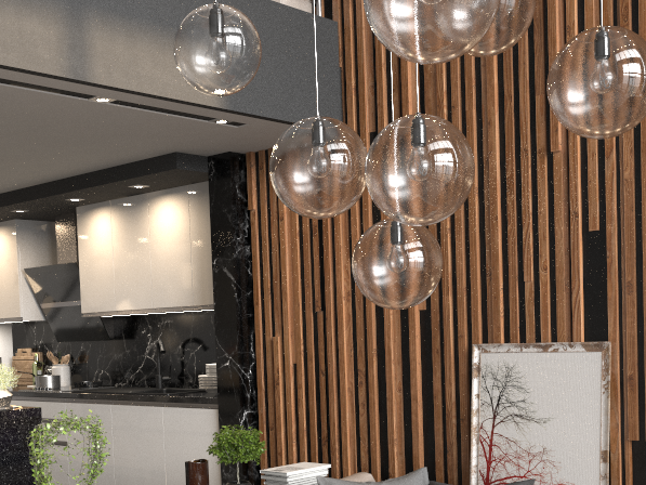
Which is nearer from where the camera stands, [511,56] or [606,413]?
[606,413]

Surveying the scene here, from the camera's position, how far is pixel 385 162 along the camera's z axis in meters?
2.03

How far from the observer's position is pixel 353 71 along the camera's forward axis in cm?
539

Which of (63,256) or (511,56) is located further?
(63,256)

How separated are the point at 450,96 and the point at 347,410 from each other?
1782 mm

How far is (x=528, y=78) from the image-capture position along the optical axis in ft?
15.4

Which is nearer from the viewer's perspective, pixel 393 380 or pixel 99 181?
pixel 393 380

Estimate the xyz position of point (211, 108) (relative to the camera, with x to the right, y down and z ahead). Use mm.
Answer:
(-543, -638, 4743)

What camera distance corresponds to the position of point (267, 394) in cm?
575

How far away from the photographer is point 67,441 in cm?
696

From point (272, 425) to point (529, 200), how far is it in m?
2.13

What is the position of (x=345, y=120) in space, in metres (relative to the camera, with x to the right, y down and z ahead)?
(0.13, -0.66, 5.44)

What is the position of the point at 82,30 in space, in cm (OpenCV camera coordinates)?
(-102, -88, 417)

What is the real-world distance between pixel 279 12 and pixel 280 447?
96.6 inches

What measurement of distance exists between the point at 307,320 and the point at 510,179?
150cm

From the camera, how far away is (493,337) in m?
4.69

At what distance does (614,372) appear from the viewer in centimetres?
428

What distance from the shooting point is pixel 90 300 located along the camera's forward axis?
711cm

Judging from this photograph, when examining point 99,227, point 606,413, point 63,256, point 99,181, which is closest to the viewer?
point 606,413

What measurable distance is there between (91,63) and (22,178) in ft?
8.35

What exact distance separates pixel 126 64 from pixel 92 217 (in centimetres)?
296

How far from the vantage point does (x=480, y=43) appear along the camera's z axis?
234 centimetres

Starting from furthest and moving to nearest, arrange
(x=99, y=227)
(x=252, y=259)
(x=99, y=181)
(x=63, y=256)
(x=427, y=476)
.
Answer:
(x=63, y=256) > (x=99, y=227) > (x=99, y=181) > (x=252, y=259) > (x=427, y=476)
